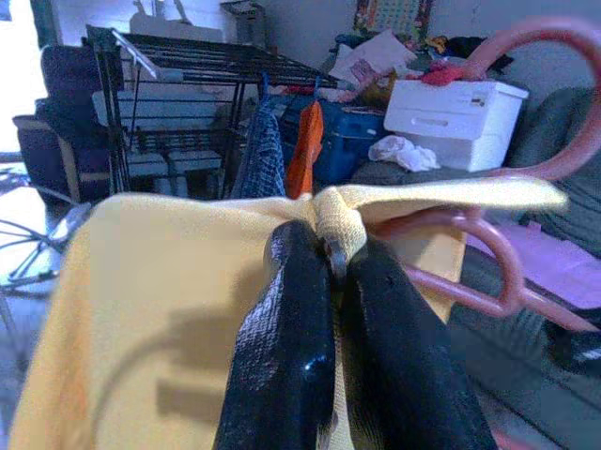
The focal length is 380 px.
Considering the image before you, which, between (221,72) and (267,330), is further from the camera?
(221,72)

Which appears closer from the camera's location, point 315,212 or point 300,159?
point 315,212

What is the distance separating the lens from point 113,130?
1.202 meters

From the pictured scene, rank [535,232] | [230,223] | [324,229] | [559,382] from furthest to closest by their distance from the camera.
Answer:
[535,232]
[559,382]
[230,223]
[324,229]

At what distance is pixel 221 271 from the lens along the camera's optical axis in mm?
131

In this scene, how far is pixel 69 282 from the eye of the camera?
0.150 meters

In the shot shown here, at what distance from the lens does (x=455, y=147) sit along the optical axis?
1.152m

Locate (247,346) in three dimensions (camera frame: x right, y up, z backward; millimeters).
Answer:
(-9, -20, -63)

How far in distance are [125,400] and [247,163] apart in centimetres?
78.5

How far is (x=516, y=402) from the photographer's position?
92.0cm

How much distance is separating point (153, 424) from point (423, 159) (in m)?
1.087

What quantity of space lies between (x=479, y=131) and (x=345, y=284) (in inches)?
46.32

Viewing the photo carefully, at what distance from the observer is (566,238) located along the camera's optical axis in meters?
1.093

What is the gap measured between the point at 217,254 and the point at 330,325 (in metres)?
0.077

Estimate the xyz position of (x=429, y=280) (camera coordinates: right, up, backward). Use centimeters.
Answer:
(3.9, -1.7, -11.9)

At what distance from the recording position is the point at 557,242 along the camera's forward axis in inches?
42.13

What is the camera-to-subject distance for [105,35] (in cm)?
116.3

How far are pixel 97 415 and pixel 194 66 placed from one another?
924mm

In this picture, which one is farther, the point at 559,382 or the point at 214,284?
the point at 559,382

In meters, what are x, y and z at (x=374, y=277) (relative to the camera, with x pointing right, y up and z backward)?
(0.013, -0.010, -0.071)

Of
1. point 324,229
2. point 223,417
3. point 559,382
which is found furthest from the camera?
point 559,382

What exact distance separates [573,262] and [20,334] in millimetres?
1501

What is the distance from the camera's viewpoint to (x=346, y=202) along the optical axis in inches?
3.45
